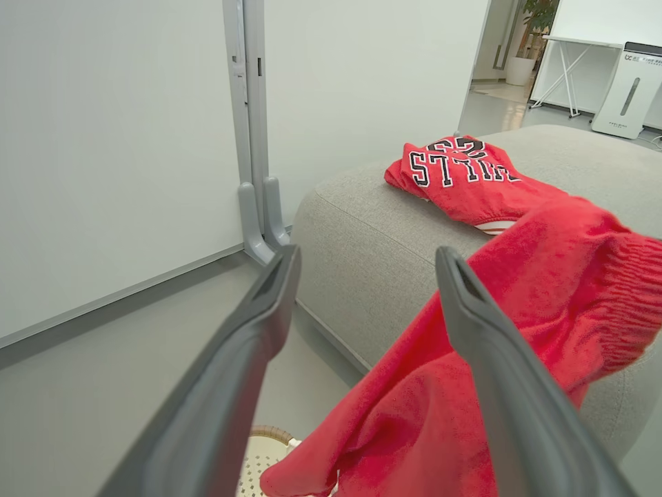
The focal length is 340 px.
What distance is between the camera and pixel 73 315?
0.67 meters

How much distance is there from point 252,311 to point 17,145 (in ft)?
2.07

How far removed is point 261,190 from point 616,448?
770 millimetres

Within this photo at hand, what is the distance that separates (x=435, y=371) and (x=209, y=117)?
0.69 m

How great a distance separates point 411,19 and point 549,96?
324.2 centimetres

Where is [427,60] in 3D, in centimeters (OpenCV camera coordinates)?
(30.9, -60.5, 104.3)

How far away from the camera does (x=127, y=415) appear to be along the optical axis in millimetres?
579

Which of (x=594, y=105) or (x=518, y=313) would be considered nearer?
(x=518, y=313)

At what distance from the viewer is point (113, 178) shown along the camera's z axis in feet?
2.00

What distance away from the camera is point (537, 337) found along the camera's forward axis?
10.8 centimetres

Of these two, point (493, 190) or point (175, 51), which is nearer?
point (493, 190)

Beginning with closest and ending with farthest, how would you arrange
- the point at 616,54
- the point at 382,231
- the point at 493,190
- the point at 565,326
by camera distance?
1. the point at 565,326
2. the point at 493,190
3. the point at 382,231
4. the point at 616,54

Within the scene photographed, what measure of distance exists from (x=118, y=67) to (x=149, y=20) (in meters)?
0.09

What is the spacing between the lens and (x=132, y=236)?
0.68 m

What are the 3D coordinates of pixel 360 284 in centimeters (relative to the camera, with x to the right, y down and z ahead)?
(4.4, 5.1, 48.2)

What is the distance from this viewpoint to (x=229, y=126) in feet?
2.33

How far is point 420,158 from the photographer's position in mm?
465

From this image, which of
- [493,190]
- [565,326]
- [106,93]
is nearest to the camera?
[565,326]

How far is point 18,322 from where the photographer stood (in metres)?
0.61

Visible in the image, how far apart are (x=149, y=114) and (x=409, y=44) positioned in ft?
2.45

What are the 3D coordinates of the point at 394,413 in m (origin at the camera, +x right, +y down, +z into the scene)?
(0.025, 0.065, 0.134)

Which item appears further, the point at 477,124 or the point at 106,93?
the point at 477,124

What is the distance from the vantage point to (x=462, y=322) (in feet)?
0.27
